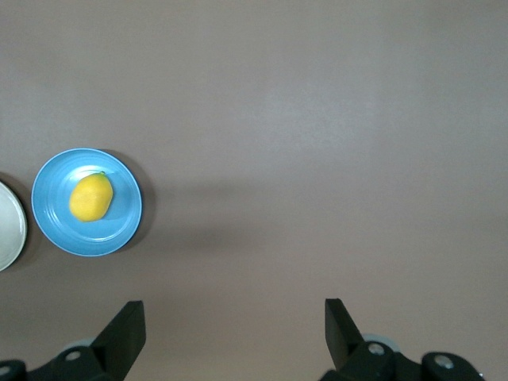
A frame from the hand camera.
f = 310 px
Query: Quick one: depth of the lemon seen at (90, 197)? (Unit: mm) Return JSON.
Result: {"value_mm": 506}
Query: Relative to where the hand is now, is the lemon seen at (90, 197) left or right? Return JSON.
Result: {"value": "left"}
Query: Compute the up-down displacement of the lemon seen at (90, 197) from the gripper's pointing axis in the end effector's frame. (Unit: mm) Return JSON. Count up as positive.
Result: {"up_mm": 11}
